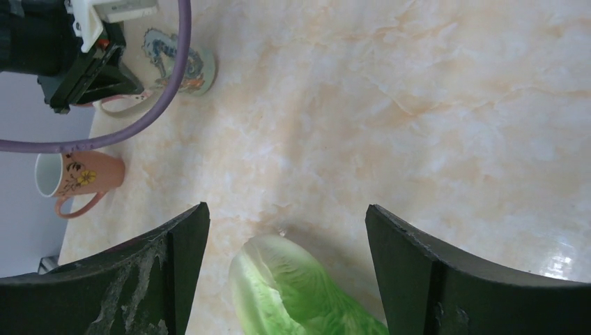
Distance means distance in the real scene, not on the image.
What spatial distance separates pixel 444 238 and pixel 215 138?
1.020 feet

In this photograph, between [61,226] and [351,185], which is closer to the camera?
[351,185]

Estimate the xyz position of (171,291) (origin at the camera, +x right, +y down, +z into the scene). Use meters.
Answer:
(-0.042, 0.041, 0.102)

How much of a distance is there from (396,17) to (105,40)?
0.28 meters

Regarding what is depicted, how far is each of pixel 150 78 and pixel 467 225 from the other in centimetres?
36.4

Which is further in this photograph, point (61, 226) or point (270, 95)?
point (61, 226)

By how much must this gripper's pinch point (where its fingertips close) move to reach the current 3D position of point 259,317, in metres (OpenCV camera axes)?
(-0.029, 0.116, 0.128)

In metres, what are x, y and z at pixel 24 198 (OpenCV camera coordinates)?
(-0.522, 0.056, 0.573)

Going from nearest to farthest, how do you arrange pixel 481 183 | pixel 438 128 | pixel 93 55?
pixel 93 55 → pixel 481 183 → pixel 438 128

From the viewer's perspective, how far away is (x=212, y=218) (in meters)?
0.42

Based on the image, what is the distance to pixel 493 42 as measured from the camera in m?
0.27

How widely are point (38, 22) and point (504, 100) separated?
381mm

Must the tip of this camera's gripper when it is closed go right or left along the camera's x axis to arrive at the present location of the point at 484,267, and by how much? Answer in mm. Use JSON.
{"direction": "right", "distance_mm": 52}

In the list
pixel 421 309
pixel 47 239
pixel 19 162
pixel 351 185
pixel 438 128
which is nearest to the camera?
pixel 421 309

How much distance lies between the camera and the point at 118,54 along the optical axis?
0.828ft

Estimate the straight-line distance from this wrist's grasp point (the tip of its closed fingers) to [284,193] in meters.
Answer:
0.22

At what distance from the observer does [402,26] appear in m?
0.31

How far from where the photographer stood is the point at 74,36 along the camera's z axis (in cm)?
22.8

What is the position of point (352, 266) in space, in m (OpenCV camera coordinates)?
(0.061, 0.104, 0.321)

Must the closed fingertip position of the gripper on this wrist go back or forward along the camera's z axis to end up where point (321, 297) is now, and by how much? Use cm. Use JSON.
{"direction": "forward", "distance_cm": 10.5}

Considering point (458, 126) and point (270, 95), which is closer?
point (458, 126)

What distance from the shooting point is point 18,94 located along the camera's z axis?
0.52 m

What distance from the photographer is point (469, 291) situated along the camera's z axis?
6.4 cm

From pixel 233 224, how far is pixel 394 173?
218 mm

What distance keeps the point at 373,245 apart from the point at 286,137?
24.9cm

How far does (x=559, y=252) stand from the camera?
0.24m

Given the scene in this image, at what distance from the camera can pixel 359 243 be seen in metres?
0.32
